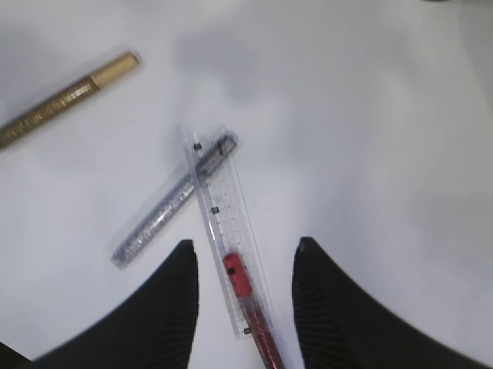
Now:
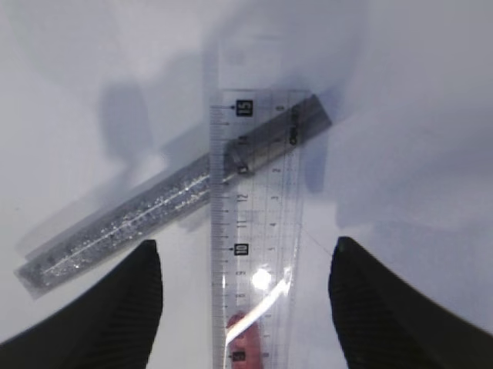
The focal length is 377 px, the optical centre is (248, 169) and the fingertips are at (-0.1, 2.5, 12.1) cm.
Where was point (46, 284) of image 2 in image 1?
[128, 258]
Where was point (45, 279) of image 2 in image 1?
[126, 255]
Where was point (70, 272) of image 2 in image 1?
[139, 247]
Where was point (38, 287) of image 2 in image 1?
[123, 262]
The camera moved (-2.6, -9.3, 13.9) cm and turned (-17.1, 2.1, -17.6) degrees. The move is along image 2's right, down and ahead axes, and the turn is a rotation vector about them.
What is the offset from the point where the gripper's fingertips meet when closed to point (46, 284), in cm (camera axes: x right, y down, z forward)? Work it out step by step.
In image 1: (128, 258)
Lens distortion: small
Corrected for the turn = (128, 258) rotated by (17.1, -2.1, 17.6) degrees = (110, 103)
Shift in y = 103 − 284 = -181 px
Pixels from centre = 103 − 169 = -66 px
Depth = (focal length × move down − pixels from centre × move ahead) ÷ shift = (377 × (-9.3) − (-66) × 13.9) ÷ (-181) = (-3506.1 − (-917.4)) ÷ (-181) = -2588.7 ÷ (-181) = 14.3 cm
Right of the camera = (x − centre x) × depth ÷ focal length = (46 − 248) × 14.3 ÷ 377 = -7.7 cm
Down from the camera = (y − centre y) × depth ÷ focal length = (284 − 169) × 14.3 ÷ 377 = 4.4 cm
From the fingertips = (right, down, depth) − fingertips = (-7.7, 4.4, 14.3) − (-0.1, 2.5, 12.1) = (-7.6, 1.9, 2.2) cm
Between the fingers? no
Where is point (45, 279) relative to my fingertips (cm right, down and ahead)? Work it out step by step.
In image 1: (126, 255)
Lens distortion: small
Corrected for the turn = (126, 255) rotated by (17.1, -2.1, 17.6) degrees = (108, 100)
Shift in y = 100 − 279 = -179 px
Pixels from centre = 100 − 169 = -69 px
Depth = (focal length × move down − pixels from centre × move ahead) ÷ shift = (377 × (-9.3) − (-69) × 13.9) ÷ (-179) = (-3506.1 − (-959.1)) ÷ (-179) = -2547 ÷ (-179) = 14.2 cm
Right of the camera = (x − centre x) × depth ÷ focal length = (45 − 248) × 14.2 ÷ 377 = -7.6 cm
Down from the camera = (y − centre y) × depth ÷ focal length = (279 − 169) × 14.2 ÷ 377 = 4.1 cm
From the fingertips = (right, down, depth) − fingertips = (-7.6, 4.1, 14.2) − (-0.1, 2.5, 12.1) = (-7.5, 1.6, 2.1) cm
Between the fingers? no
